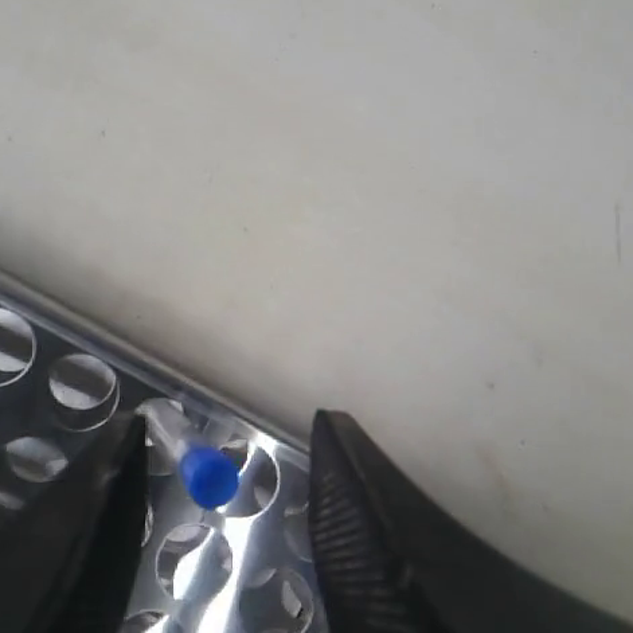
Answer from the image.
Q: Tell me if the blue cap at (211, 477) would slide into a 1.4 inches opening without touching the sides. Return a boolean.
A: true
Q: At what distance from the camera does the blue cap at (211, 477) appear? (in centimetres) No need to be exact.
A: about 15 centimetres
